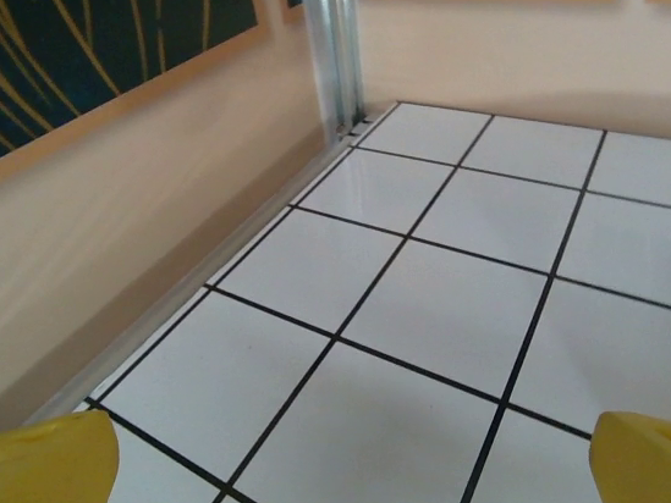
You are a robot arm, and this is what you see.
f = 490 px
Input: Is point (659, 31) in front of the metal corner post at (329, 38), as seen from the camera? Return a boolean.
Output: true
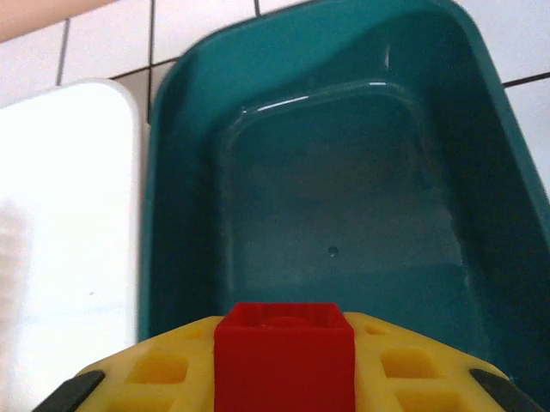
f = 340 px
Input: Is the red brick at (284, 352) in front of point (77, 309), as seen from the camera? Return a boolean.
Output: true
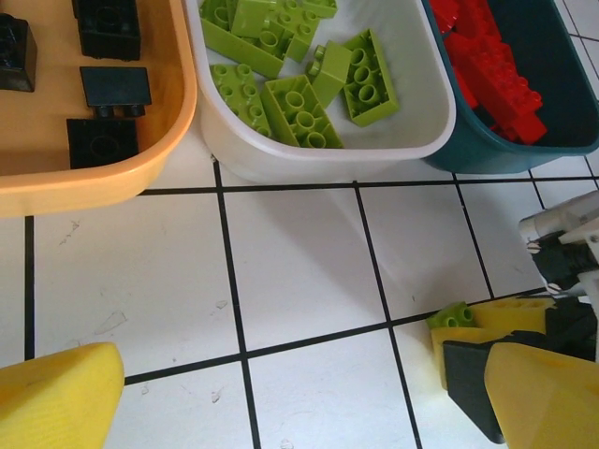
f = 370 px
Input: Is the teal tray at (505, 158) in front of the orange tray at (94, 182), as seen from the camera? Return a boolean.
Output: false
